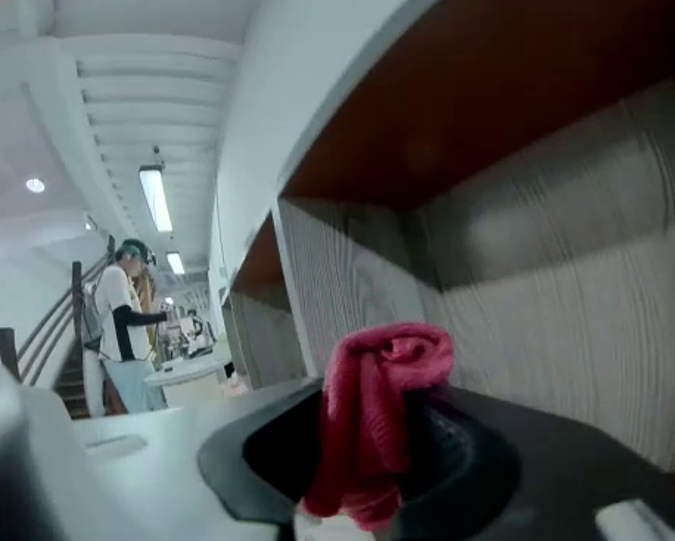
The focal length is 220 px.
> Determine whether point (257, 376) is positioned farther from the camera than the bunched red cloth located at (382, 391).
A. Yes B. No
A
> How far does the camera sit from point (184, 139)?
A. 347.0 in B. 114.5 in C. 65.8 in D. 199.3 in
C
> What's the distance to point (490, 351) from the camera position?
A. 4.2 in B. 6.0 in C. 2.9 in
B
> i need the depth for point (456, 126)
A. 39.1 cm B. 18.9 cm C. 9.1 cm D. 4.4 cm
C
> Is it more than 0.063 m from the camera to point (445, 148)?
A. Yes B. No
A
